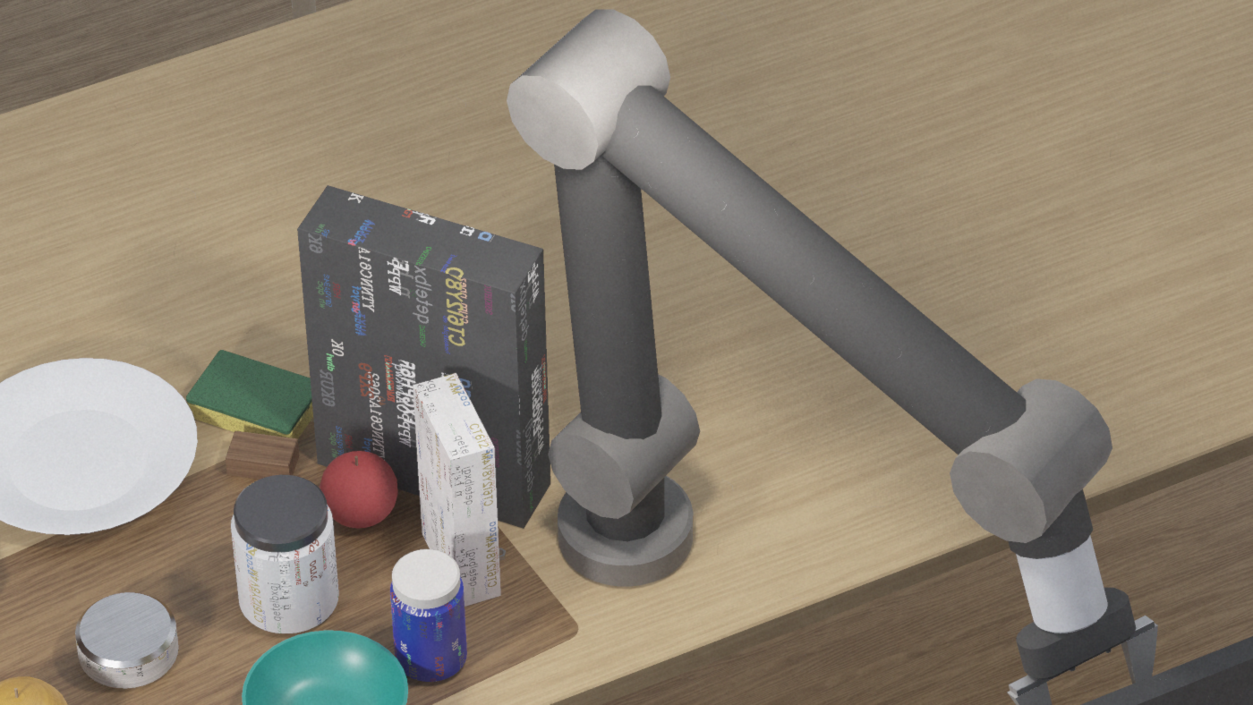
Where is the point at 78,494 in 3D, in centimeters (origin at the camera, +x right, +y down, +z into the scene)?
(-48.2, 12.5, 389.6)

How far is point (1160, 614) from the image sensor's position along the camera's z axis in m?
4.615

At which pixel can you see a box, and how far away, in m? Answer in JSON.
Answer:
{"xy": [457, 484], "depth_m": 3.694}

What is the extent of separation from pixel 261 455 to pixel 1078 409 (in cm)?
80.2

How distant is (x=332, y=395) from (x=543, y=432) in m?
0.187

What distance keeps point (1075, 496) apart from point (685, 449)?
0.425 m

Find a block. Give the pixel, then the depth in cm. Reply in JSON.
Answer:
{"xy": [261, 455], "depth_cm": 390.0}

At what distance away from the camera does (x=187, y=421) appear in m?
3.932

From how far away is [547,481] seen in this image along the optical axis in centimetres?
389.2

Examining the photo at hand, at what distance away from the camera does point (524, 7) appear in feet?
14.281

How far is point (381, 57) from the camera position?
4.303 m

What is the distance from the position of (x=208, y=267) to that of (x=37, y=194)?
7.72 inches

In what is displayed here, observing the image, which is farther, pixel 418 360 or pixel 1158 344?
pixel 1158 344

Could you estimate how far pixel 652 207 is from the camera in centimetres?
415.2

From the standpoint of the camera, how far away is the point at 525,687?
3.741 metres

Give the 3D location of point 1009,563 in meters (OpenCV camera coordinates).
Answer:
(0.403, 0.222, 4.667)

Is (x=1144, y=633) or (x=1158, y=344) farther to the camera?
(x=1158, y=344)

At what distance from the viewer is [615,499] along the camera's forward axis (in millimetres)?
3742

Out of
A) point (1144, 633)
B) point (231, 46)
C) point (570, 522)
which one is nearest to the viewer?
point (1144, 633)
